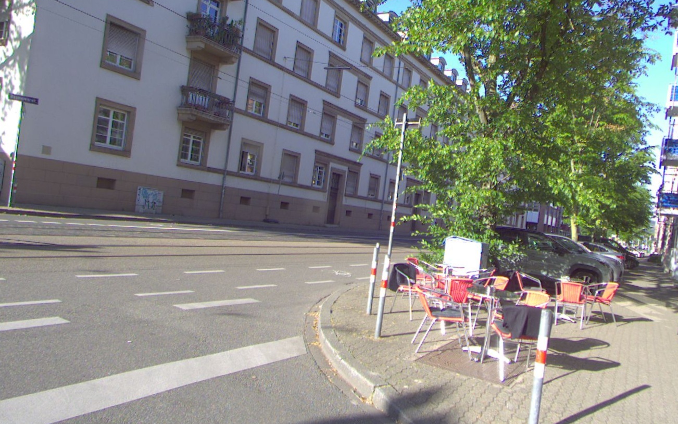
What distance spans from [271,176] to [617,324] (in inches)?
932

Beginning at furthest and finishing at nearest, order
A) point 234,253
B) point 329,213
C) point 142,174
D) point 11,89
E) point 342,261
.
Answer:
point 329,213, point 142,174, point 11,89, point 342,261, point 234,253

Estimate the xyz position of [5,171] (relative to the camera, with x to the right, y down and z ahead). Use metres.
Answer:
(-11.80, -1.39, 19.20)

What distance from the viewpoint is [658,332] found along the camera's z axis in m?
8.49

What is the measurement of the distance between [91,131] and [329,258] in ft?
38.1

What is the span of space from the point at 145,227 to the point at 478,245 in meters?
13.1

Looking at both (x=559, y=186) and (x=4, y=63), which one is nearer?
(x=559, y=186)

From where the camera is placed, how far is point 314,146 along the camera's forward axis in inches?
1321

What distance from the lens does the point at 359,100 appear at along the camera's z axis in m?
38.0

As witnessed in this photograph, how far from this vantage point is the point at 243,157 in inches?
1239

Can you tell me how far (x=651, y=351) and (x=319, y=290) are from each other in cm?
570

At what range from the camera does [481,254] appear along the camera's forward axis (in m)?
9.36

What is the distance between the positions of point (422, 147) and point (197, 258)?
18.2ft

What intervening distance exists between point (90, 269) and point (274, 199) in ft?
72.7

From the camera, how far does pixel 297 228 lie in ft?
99.0

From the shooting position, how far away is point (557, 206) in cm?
972

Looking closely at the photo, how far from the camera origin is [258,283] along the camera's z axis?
9724 mm

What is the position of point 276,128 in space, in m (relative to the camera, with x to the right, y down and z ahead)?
(-3.58, -4.68, 30.25)

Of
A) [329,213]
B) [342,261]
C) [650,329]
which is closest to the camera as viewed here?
[650,329]

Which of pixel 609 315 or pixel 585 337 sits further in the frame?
pixel 609 315

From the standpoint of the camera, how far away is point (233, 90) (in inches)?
1065

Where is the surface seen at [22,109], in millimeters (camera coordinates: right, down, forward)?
(-11096, -3467, 18953)

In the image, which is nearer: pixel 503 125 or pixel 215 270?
pixel 503 125
